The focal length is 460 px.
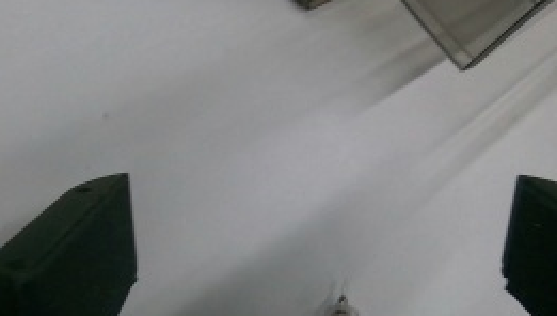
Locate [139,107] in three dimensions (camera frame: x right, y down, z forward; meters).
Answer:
(-0.047, -0.017, 0.157)

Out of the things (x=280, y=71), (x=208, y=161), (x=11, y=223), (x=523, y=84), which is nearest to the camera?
(x=11, y=223)

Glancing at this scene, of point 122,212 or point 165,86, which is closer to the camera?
point 122,212

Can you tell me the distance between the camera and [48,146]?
14.4 cm

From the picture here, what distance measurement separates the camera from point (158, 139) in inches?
6.07

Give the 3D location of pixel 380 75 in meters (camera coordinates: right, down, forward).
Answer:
(0.043, -0.034, 0.194)

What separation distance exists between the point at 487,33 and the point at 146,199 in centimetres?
11.7

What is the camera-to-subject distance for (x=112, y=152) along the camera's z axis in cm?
14.8

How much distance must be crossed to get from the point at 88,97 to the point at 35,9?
0.131ft

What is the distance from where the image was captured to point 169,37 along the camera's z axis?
0.173 meters

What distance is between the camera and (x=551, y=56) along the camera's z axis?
0.229 meters

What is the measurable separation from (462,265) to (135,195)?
0.379 ft

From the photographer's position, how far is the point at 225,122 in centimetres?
16.4

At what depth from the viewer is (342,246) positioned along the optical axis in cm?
15.6

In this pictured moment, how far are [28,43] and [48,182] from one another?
5.1 centimetres

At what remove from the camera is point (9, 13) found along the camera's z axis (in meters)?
0.160

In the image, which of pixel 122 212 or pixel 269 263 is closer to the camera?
pixel 122 212

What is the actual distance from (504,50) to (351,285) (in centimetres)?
14.5

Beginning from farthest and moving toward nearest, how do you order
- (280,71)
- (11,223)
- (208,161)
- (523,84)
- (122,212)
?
(523,84), (280,71), (208,161), (11,223), (122,212)

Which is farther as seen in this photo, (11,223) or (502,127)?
(502,127)

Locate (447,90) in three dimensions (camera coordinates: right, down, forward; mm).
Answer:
(73, -29, 200)

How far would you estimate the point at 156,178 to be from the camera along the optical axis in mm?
149

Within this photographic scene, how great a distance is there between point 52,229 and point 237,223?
8.2 cm
